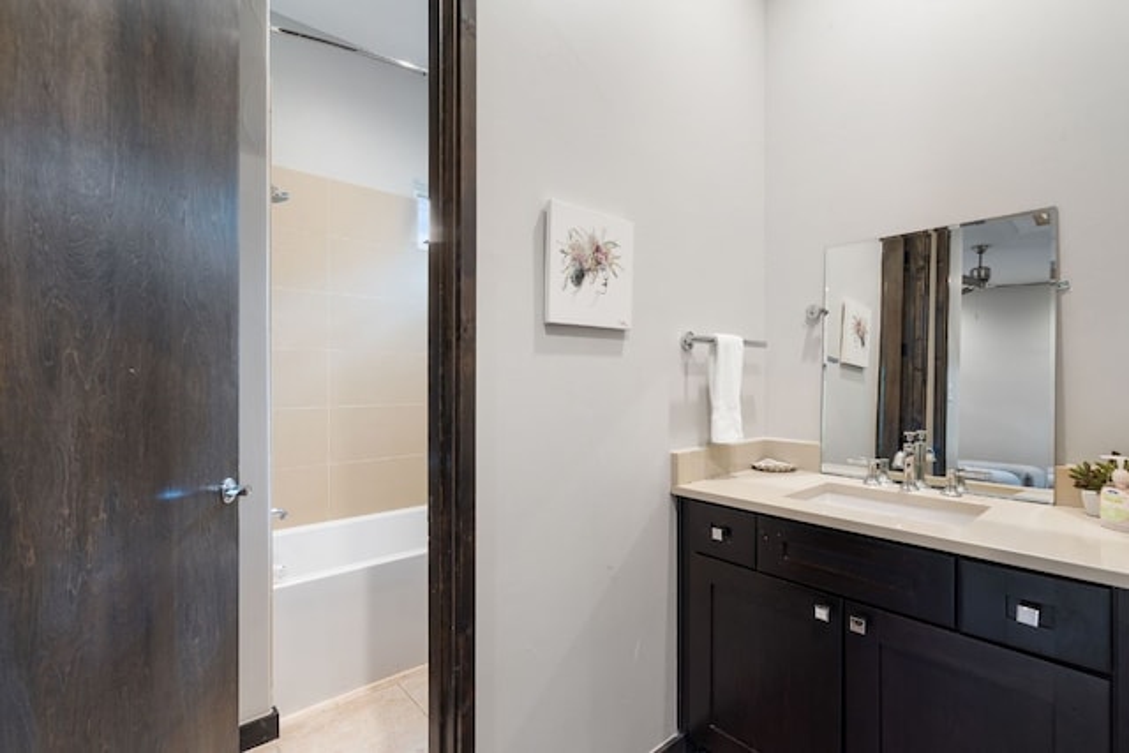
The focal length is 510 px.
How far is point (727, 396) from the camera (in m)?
1.717
